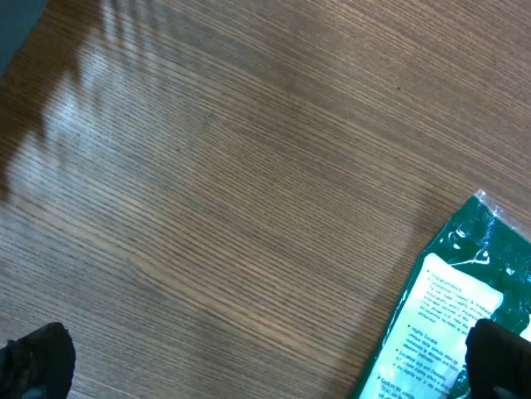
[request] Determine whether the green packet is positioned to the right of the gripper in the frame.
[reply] Yes.
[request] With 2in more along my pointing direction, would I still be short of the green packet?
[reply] Yes.
